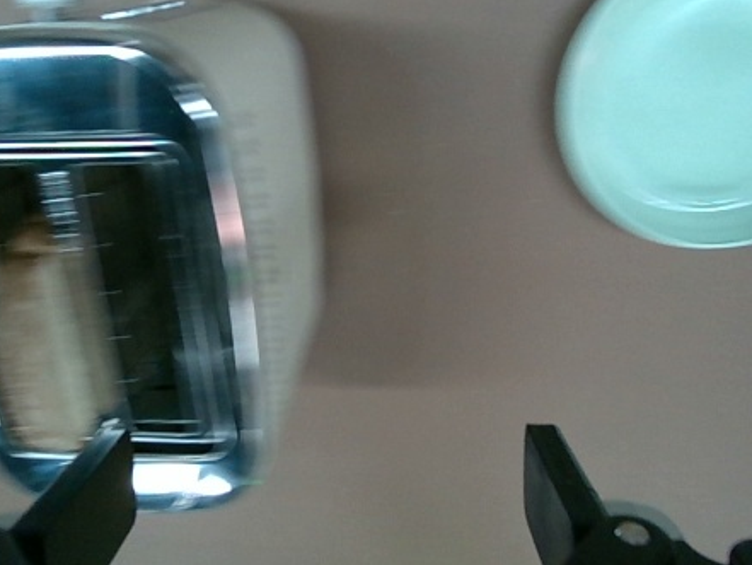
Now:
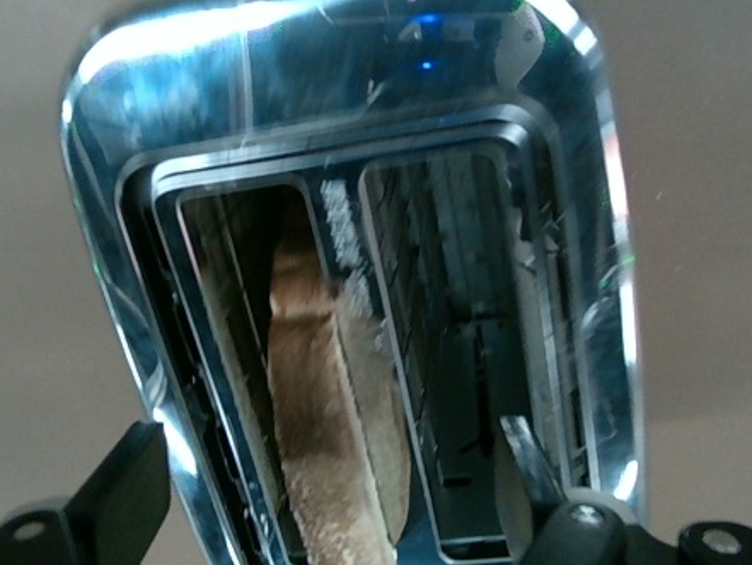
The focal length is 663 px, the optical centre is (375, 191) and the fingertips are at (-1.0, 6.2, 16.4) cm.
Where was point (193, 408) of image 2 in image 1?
out of view
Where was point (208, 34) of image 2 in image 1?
out of view
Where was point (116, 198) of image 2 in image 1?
out of view
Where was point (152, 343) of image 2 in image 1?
out of view
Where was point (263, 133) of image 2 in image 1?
[8, 135]
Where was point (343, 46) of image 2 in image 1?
[56, 89]
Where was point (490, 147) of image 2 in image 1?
[151, 166]
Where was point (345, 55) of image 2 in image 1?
[57, 94]
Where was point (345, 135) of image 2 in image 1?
[61, 143]
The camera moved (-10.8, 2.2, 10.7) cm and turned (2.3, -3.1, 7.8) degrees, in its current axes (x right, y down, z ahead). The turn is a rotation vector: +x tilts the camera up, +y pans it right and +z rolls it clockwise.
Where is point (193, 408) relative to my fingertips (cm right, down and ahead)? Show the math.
In image 1: out of view, so can't triangulate
Depth ≈ 20.2 cm
Right of the camera = (x - centre x) × depth / focal length = (193 - 375) × 20.2 / 663 = -5.5 cm
Down from the camera = (y - centre y) × depth / focal length = (408 - 191) × 20.2 / 663 = 6.6 cm
From the fingertips = (right, down, depth) - fingertips = (-5.5, 6.6, 20.2) - (-1.0, 6.2, 16.4) = (-4.5, 0.4, 3.8) cm
If I closed now, would that point be between the fingertips? no
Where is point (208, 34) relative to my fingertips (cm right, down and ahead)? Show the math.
In image 1: out of view, so can't triangulate
Depth ≈ 16.4 cm
Right of the camera = (x - centre x) × depth / focal length = (208 - 375) × 16.4 / 663 = -4.1 cm
Down from the camera = (y - centre y) × depth / focal length = (34 - 191) × 16.4 / 663 = -3.9 cm
From the fingertips = (right, down, depth) - fingertips = (-4.1, -3.9, 16.4) - (-1.0, 6.2, 16.4) = (-3.1, -10.1, 0.0) cm
If I closed now, would that point be between the fingertips? no
